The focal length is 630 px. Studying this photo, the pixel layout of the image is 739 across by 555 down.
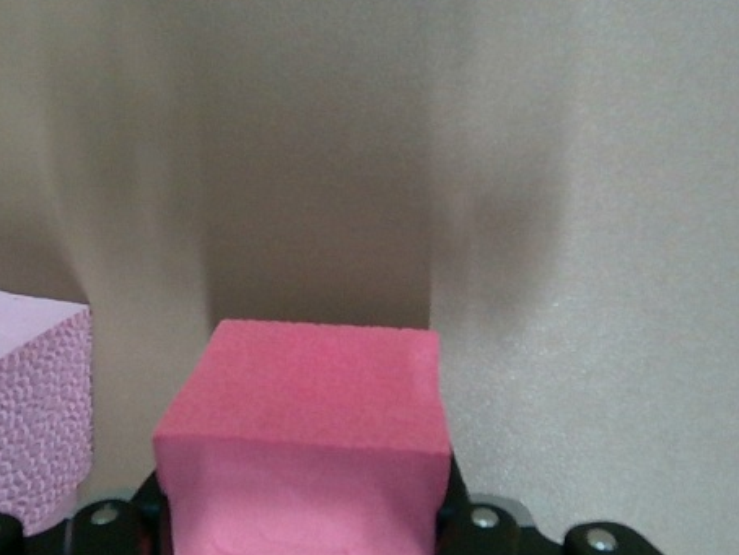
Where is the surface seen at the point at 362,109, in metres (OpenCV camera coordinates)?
(-0.002, -0.046, 0.171)

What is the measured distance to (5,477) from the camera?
6.60 inches

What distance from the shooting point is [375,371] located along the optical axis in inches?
6.01

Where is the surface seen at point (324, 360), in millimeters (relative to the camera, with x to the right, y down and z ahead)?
(-11, 20, 157)

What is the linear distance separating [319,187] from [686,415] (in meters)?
0.122

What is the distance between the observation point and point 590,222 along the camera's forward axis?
6.74 inches

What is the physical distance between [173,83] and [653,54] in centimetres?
12.9

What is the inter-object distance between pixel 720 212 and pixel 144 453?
0.188m

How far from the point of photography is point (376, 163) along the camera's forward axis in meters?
0.174

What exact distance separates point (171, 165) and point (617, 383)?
0.469ft

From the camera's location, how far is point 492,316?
0.182 metres

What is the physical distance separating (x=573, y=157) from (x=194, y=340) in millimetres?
124

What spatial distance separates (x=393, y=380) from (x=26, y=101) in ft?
0.447

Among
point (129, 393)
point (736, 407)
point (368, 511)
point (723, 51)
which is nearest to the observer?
point (368, 511)

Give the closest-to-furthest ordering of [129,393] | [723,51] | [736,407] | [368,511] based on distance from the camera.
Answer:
[368,511], [723,51], [736,407], [129,393]

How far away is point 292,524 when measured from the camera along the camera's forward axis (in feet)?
0.422

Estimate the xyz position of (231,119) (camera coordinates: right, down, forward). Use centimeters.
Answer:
(-3.9, -4.5, 17.6)

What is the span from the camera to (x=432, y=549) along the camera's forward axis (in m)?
0.129

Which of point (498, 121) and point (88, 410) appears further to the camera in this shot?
point (88, 410)

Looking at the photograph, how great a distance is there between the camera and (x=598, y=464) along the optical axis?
18.9cm

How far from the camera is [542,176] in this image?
0.556ft

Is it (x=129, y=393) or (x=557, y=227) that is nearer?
(x=557, y=227)
